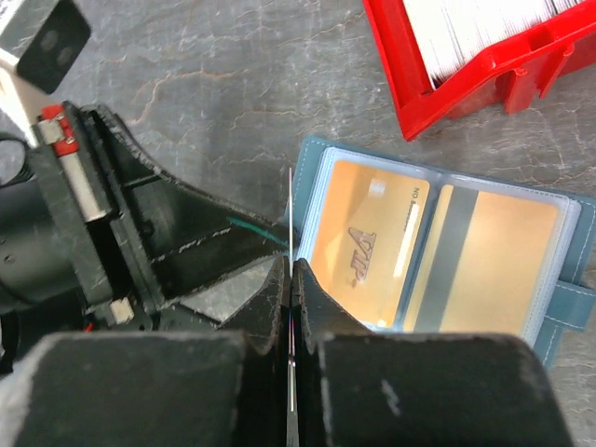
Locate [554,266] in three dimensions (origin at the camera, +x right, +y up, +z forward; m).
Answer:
(0.123, -0.020, 0.173)

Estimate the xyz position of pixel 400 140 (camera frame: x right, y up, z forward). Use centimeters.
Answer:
(6.3, 5.1, 22.0)

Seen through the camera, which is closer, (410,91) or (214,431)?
(214,431)

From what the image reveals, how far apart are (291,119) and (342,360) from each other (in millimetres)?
236

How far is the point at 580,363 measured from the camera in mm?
181

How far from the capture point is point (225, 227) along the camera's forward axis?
0.195 metres

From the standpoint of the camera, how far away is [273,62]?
259mm

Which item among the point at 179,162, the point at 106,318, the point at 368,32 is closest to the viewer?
the point at 106,318

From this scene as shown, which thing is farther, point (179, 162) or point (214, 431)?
point (179, 162)

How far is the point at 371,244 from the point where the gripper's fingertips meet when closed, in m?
0.072

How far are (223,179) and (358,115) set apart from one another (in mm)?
110

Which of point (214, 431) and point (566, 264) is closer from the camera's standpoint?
point (214, 431)

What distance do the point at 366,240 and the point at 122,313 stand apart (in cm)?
12.8

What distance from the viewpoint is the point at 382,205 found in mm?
205

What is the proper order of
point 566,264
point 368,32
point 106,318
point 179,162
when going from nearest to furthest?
point 106,318
point 566,264
point 368,32
point 179,162

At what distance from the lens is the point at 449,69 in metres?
0.158

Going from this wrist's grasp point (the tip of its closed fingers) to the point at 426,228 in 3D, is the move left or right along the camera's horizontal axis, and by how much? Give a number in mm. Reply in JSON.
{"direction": "right", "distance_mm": 73}

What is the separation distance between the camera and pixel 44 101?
16.5 cm

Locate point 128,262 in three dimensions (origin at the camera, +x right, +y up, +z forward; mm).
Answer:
(-78, -17, 169)

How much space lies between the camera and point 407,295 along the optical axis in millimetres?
202

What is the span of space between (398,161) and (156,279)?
0.468 ft

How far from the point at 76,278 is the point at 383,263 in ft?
0.510

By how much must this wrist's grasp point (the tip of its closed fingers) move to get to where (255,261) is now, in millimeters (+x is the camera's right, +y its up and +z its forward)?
(-20, -3, 53)

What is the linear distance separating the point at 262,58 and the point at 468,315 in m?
0.216

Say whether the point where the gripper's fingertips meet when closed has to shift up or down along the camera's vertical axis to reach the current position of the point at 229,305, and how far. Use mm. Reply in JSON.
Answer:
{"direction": "down", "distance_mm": 43}

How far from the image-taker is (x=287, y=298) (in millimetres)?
103

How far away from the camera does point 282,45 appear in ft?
0.840
